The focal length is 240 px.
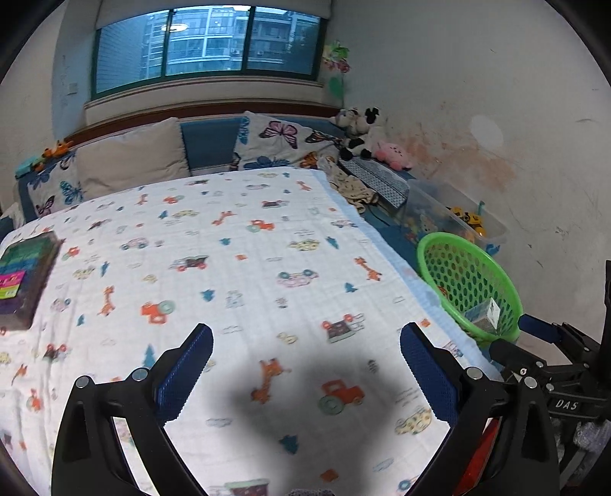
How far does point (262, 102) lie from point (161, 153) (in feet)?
2.588

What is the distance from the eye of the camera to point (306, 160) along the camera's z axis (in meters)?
1.170

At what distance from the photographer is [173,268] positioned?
28.6 cm

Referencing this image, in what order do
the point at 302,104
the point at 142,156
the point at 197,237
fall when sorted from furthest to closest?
1. the point at 302,104
2. the point at 142,156
3. the point at 197,237

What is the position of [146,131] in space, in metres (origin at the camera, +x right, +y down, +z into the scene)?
(-0.749, -0.610, 0.801)

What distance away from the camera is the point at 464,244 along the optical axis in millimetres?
436

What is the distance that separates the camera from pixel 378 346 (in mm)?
242

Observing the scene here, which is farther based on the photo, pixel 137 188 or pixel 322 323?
pixel 137 188

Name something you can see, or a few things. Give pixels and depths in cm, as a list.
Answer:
- basket [423,245]: 38.5 cm

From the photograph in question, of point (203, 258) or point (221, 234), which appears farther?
point (221, 234)

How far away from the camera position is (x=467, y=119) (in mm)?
747

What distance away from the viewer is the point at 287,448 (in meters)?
0.151

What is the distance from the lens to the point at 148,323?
21.8 centimetres

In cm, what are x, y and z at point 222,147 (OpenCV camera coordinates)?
(-43.1, -59.2, 108.7)

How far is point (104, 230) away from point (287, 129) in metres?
1.052

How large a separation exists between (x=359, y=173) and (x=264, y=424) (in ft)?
4.193

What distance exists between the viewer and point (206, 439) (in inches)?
5.66

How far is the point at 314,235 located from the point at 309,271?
85mm
